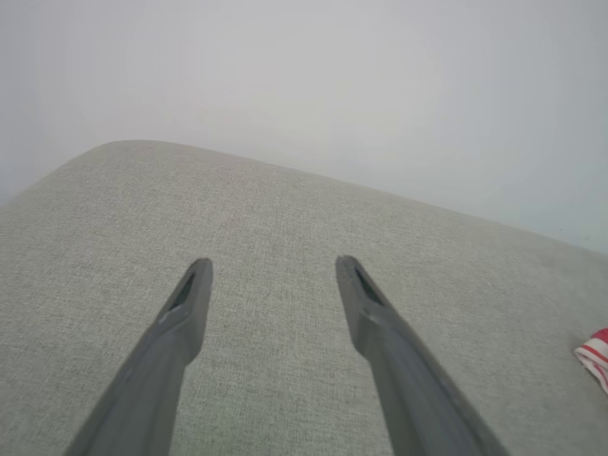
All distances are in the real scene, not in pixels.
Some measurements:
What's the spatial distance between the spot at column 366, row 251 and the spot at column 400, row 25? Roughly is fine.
33 centimetres
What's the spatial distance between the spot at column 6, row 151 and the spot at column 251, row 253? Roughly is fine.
65 centimetres
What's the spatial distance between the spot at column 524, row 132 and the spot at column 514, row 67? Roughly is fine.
11 centimetres
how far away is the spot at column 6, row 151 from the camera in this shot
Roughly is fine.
54 centimetres
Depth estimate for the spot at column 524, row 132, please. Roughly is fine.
50 centimetres
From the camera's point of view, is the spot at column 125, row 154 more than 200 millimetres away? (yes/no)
Yes
